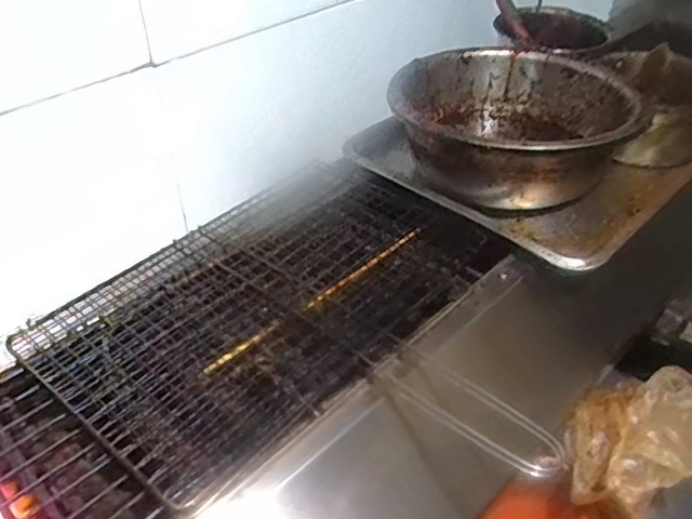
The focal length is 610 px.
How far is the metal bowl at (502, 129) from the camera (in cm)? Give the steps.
Endpoints: (387, 94), (648, 121)
True size ≈ 30.6 cm
Size in pixels = √((648 - 387)² + (121 - 94)²) = 262 px
Distance = focal length · true size / size in pixels = 610 · 30.6 / 262 = 71.2 cm
